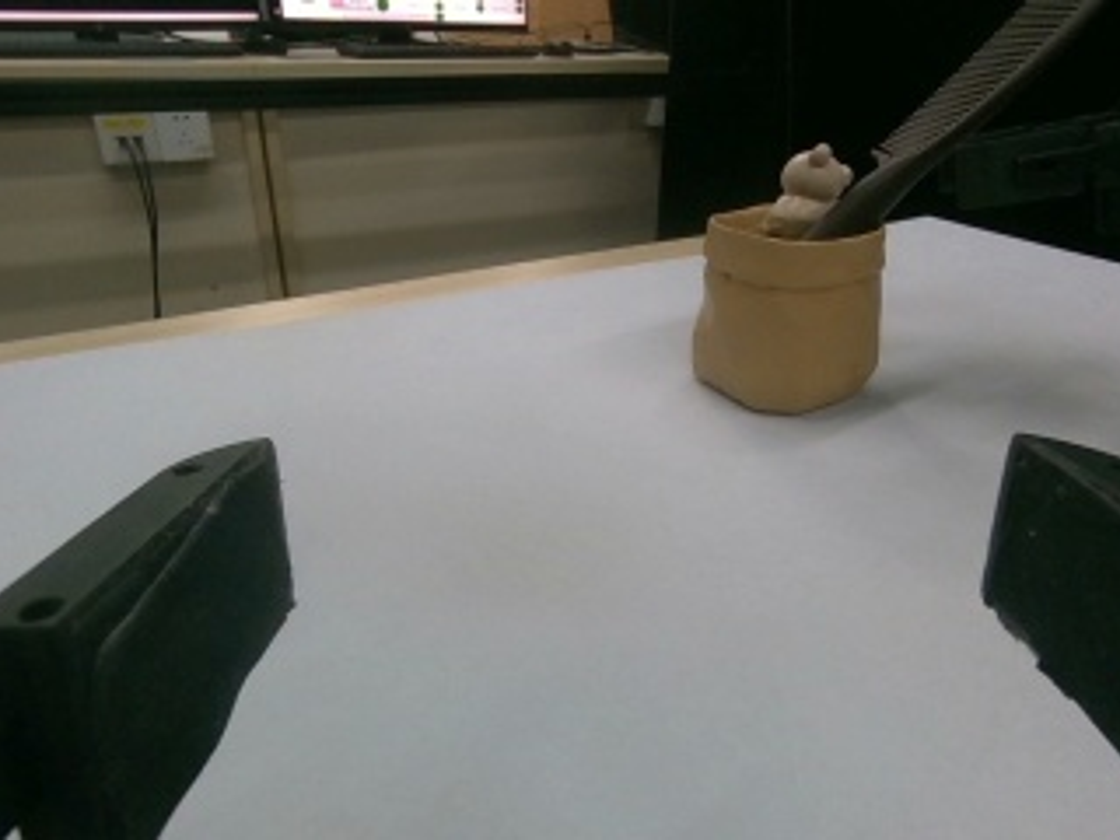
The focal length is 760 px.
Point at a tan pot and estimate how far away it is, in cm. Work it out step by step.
Position in the image: (789, 313)
Endpoints: (703, 305), (881, 318)
Apparent size = √((881 − 703)² + (318 − 305)²) = 178 px
Actual size ≈ 7.8 cm
Distance = focal length × actual size ÷ apparent size = 760 × 7.8 ÷ 178 = 33.3 cm
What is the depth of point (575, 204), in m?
1.678
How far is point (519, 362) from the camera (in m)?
0.377
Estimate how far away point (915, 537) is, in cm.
25.8
